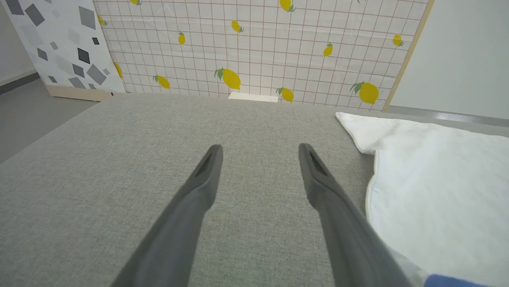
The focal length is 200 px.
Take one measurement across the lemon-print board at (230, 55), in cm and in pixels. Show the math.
Actual span: about 128.1 cm
Opposite edges: (111, 55), (406, 55)
Span in pixels = 406 - 111 = 295 px
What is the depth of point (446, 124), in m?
0.34
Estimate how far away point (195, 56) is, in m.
0.86
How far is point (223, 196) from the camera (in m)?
0.19
